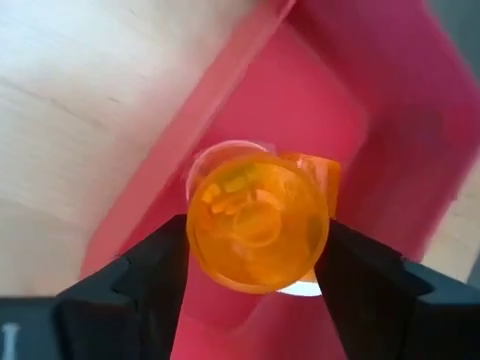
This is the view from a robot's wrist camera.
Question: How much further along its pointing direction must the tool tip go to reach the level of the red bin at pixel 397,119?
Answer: Approx. 10.2 cm

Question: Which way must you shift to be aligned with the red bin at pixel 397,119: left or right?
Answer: Right

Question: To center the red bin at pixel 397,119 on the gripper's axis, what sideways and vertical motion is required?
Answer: 10.1 cm right, then 2.1 cm up

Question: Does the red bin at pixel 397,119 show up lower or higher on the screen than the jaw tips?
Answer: Higher

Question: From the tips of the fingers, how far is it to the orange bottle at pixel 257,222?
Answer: Approx. 2.5 cm

